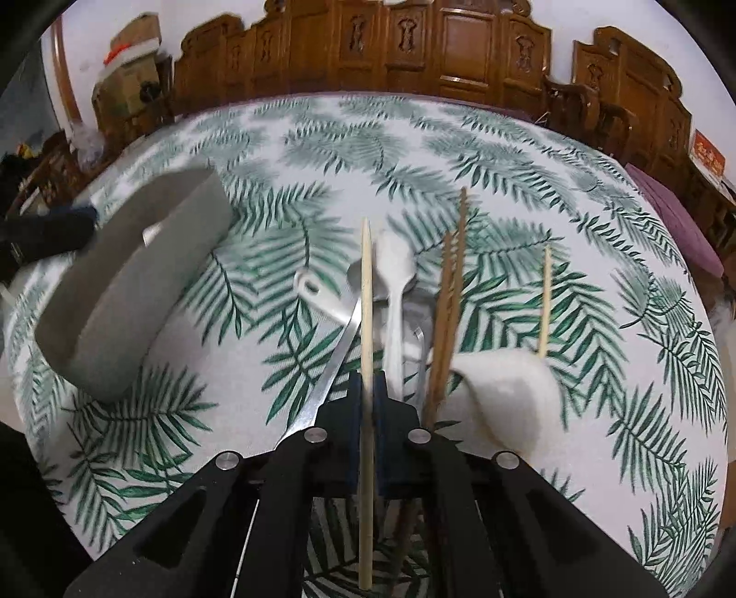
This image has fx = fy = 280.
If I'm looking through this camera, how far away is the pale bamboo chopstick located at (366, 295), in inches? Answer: 5.8
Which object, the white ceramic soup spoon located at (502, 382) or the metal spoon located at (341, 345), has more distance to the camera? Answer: metal spoon
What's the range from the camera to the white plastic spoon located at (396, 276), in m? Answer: 0.164
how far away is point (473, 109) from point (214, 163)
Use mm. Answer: 503
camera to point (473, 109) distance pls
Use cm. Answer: 44.9
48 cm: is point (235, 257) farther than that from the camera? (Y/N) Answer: N
